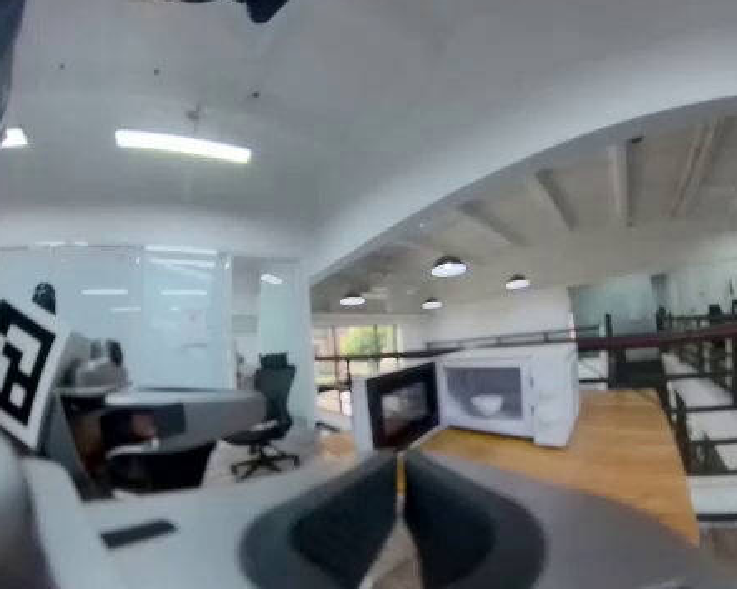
1. From pixel 457,216, how far is pixel 263,314? Give it in metres. Just the number.
3.72
2. Of pixel 628,266 and pixel 487,271, is the latter farther from the camera? Yes or no?
yes
3. What's the camera depth reading for pixel 467,417? Give it in metres. Just the number.
0.70
4. which is deeper pixel 561,450 or pixel 241,238
pixel 241,238
5. I'm wondering how far pixel 487,271 is from pixel 561,450. Give it in metres. Just the number.
5.84
6. which one is more distant pixel 457,216 or pixel 263,314
pixel 457,216
